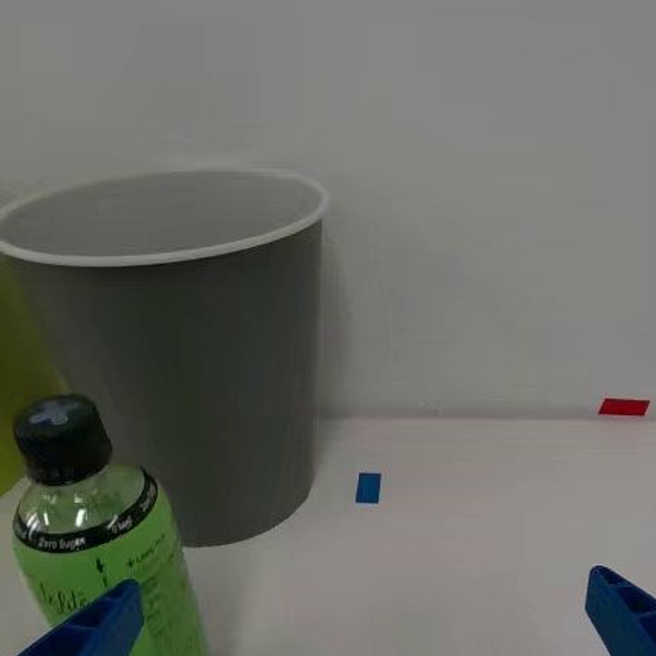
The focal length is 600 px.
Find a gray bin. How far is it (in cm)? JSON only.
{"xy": [195, 328], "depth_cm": 33.5}
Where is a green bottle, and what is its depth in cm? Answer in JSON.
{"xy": [77, 526], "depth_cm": 23.0}
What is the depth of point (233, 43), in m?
0.407
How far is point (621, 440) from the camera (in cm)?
55.3
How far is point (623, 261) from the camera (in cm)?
49.8
